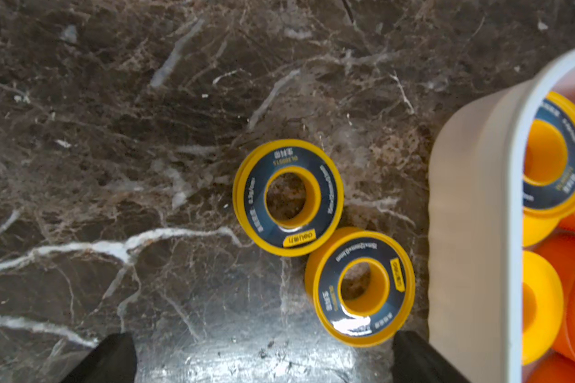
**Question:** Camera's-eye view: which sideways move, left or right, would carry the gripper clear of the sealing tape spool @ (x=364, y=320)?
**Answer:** left

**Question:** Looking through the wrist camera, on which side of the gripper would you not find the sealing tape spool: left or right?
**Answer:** left

